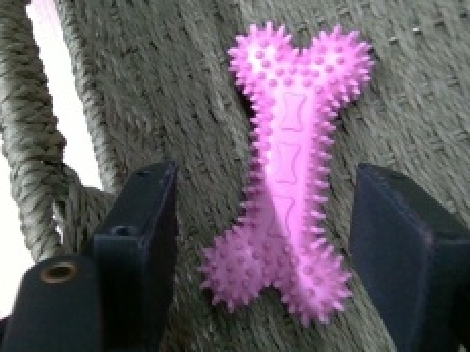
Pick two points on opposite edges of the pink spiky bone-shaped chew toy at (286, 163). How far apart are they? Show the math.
Physical size ≈ 9.4 cm
Edge pixels: (275, 286), (298, 49)
Size in pixels = √((298 - 275)² + (286 - 49)²) = 238 px
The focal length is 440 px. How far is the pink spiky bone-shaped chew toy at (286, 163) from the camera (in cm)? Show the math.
Depth = focal length × physical size / size in pixels = 440 × 9.4 / 238 = 17.4 cm
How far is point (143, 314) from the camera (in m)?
0.074
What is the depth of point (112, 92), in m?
0.170
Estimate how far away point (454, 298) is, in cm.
7.2
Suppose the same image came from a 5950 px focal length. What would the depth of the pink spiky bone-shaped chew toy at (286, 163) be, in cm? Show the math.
Depth = focal length × physical size / size in pixels = 5950 × 9.4 / 238 = 235.0 cm
